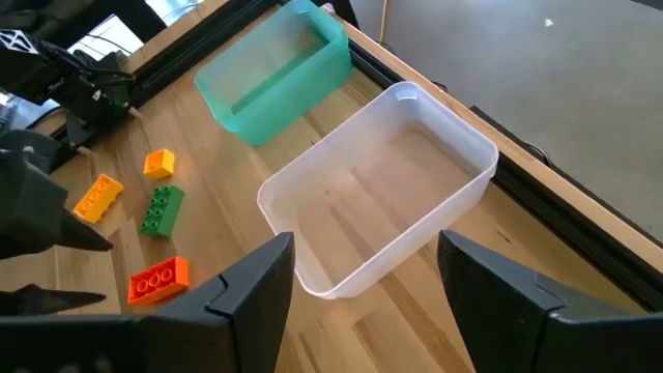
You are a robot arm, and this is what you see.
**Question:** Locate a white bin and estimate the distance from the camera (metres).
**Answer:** [380, 203], 0.342 m

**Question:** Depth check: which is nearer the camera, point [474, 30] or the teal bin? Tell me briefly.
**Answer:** The nearer one is the teal bin.

